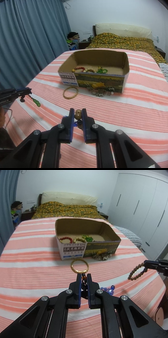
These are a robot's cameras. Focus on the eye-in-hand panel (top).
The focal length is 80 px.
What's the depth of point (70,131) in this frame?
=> 0.067 m.
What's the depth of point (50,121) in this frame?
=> 0.249 m.
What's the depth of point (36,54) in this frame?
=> 1.294 m.
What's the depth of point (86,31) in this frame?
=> 2.185 m.
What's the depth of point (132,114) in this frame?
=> 0.214 m.
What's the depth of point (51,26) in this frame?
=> 1.396 m.
